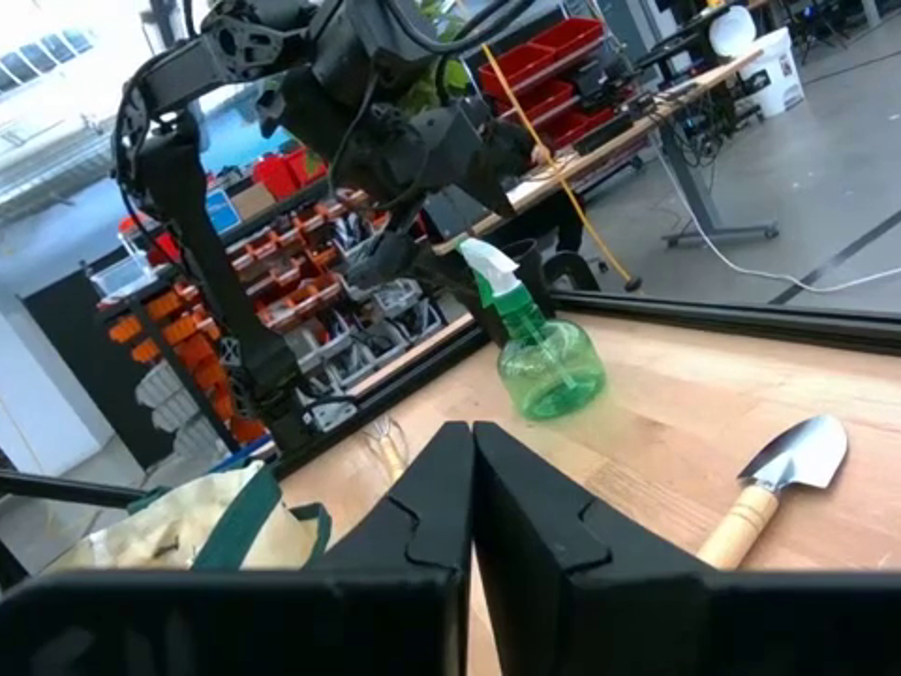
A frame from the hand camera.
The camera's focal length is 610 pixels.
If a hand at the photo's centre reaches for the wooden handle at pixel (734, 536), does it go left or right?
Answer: right
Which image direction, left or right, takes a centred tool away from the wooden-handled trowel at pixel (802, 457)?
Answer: left
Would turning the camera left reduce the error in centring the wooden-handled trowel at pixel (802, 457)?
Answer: no
